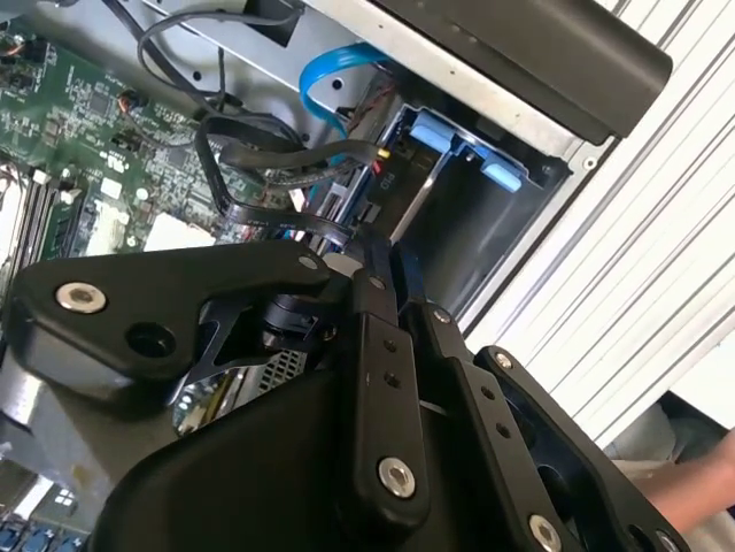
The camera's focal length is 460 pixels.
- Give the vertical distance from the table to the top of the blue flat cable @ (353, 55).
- 15.6 centimetres
